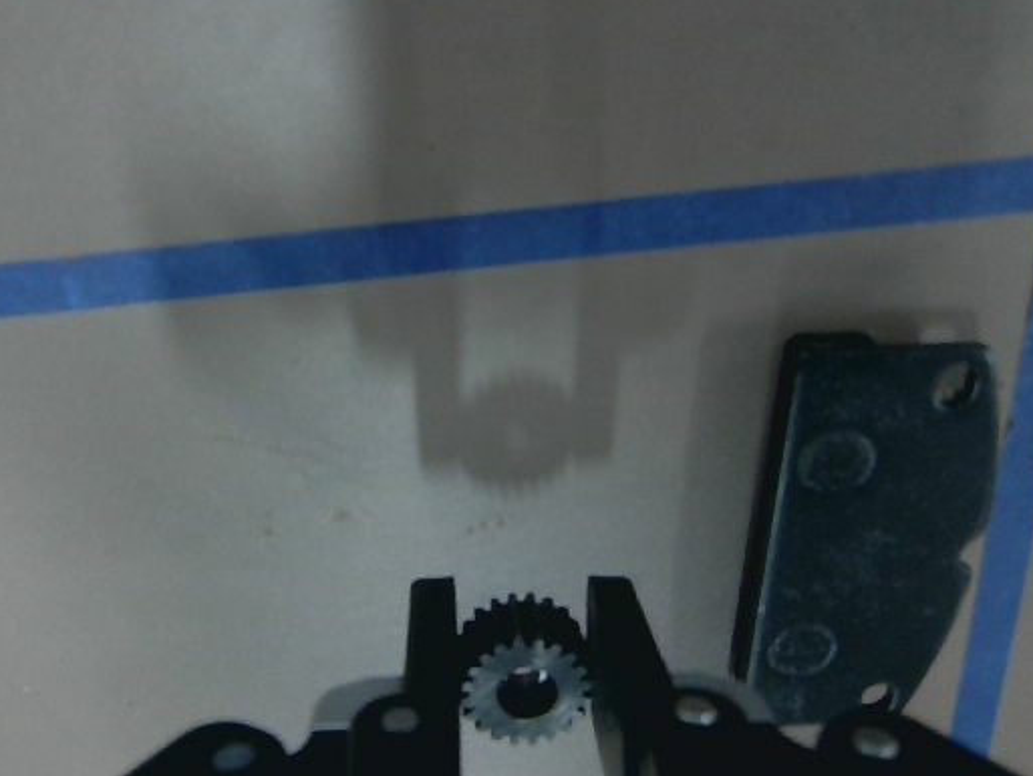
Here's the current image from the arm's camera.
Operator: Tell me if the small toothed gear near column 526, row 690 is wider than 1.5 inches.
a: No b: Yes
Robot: a
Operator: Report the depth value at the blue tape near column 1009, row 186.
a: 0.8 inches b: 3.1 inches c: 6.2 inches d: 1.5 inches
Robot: c
